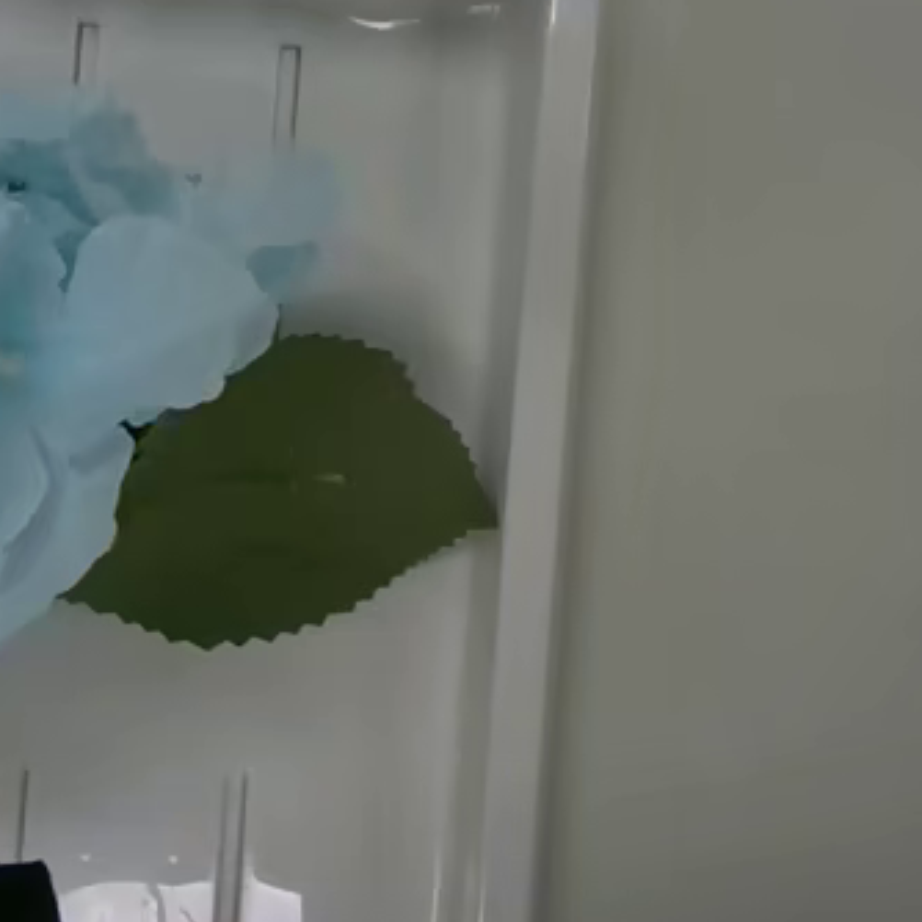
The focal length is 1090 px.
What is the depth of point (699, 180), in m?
0.291
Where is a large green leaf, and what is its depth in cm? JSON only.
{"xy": [313, 478], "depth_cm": 25.9}
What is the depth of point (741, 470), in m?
0.293
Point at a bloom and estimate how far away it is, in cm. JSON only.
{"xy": [37, 288], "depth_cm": 16.0}
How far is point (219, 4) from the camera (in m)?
0.265
